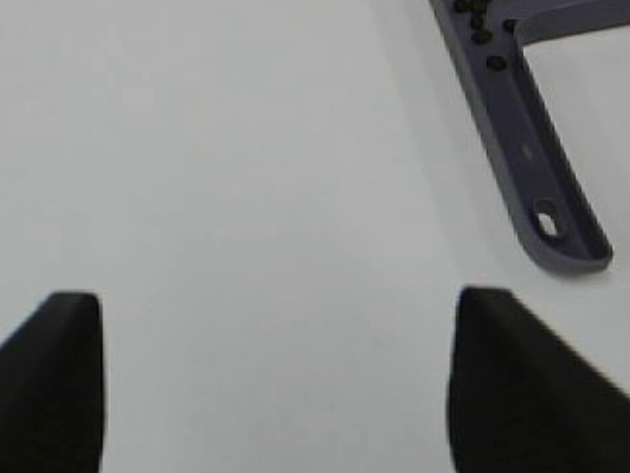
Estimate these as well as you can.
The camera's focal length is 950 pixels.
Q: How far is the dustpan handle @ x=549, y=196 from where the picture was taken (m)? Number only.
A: 0.43
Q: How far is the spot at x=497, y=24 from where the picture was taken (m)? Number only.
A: 0.50
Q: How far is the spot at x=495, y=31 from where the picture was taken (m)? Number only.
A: 0.50
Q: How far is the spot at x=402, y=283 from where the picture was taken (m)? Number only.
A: 0.42
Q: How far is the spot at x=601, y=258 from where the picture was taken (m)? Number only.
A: 0.40
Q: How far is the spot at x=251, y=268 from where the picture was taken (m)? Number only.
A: 0.43
